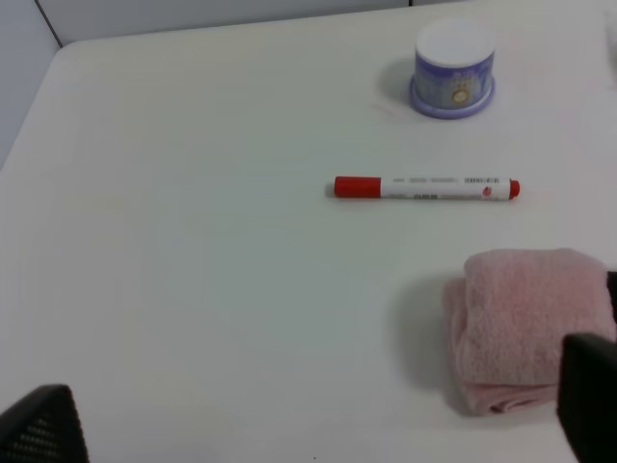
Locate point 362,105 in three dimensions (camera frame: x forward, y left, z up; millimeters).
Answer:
(533, -50, 110)

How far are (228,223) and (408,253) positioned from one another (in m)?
0.14

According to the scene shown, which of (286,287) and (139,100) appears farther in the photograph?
(139,100)

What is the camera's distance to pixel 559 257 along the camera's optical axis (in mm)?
334

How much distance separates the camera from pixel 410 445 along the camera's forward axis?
337 millimetres

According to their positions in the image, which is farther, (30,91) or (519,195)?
(30,91)

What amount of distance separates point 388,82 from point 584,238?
23.0cm

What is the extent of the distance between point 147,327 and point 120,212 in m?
0.12

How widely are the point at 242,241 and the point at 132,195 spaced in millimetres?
112

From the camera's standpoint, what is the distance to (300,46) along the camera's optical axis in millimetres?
603

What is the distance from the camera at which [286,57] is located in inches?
23.36

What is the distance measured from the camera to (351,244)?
1.423ft

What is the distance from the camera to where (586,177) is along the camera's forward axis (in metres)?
0.45

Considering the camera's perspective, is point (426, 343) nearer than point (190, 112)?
Yes

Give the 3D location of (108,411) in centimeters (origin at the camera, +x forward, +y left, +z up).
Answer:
(36.9, 12.5, -11.5)

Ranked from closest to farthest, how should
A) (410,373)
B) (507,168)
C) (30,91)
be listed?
(410,373) < (507,168) < (30,91)

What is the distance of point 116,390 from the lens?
1.240 feet

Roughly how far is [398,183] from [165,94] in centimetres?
26.1

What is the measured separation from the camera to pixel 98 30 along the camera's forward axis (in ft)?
2.12

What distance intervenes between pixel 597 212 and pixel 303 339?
0.23 metres

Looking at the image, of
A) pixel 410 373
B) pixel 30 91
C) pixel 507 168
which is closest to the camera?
pixel 410 373

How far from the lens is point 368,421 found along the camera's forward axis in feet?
1.14

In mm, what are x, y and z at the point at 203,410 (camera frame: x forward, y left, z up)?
(363, 64, -113)
